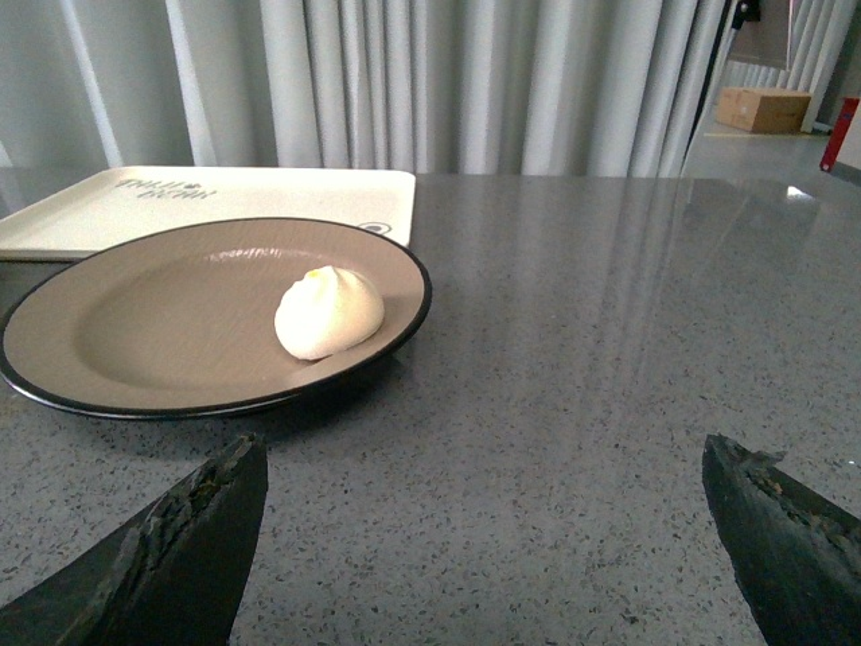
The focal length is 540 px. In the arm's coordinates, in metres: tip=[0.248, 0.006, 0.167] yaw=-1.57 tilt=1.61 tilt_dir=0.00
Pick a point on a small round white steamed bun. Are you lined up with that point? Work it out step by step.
Small round white steamed bun: pixel (328, 311)
Spot straight below the gripper: below the image
Offset right in the image ≈ -0.058 m
Offset up in the image ≈ 0.154 m
Image right, in the arm's axes = (cos(yaw), sin(yaw)) = (cos(-1.57), sin(-1.57)) = (0.001, -1.000)
Image up, in the arm's axes = (-sin(yaw), cos(yaw)) = (1.000, 0.001)
Move = offset right × image right + offset up × image up = -0.058 × (0.001, -1.000) + 0.154 × (1.000, 0.001) = (0.154, 0.058) m
Goal = tip + move = (0.248, 0.006) + (0.154, 0.058) = (0.402, 0.064) m
Length of the move = √(0.154² + 0.058²) = 0.165 m
Lined up (within 0.02 m)? 0.165 ≥ 0.02, so no
